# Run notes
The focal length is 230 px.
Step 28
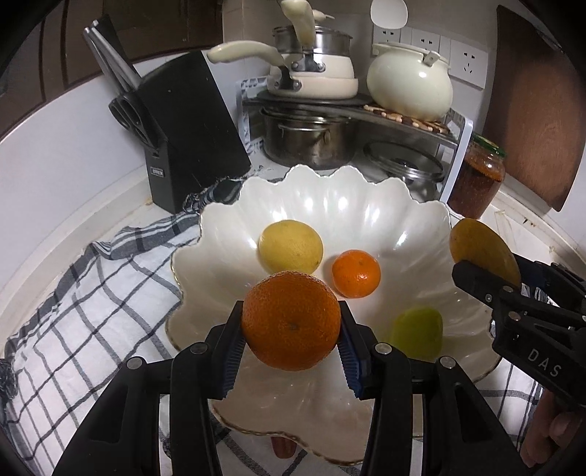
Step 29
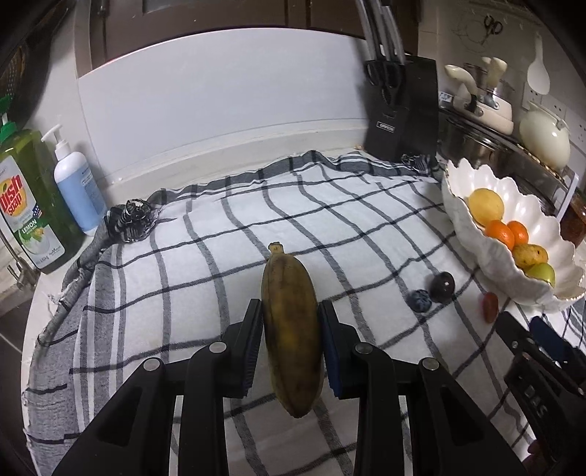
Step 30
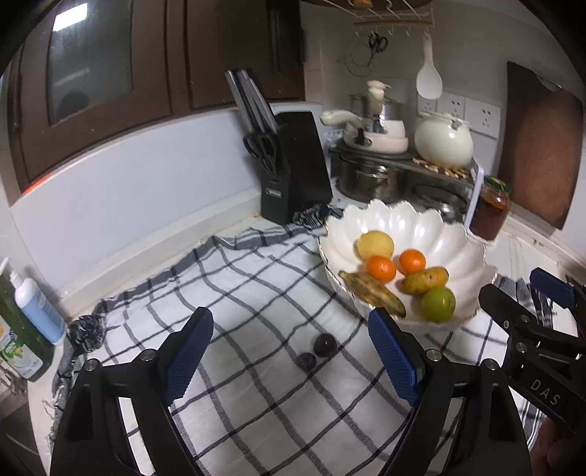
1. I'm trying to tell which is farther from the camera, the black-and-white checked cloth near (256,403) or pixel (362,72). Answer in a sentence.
Pixel (362,72) is further away.
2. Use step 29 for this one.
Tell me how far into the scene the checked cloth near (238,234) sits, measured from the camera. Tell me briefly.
24.8 cm or so.
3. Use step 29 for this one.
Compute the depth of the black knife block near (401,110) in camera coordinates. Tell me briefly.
31.3 cm.
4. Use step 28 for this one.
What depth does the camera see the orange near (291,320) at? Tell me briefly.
8.9 cm or so.
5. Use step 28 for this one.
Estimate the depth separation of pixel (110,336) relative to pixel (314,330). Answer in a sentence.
Pixel (110,336) sits 8.5 cm further back.
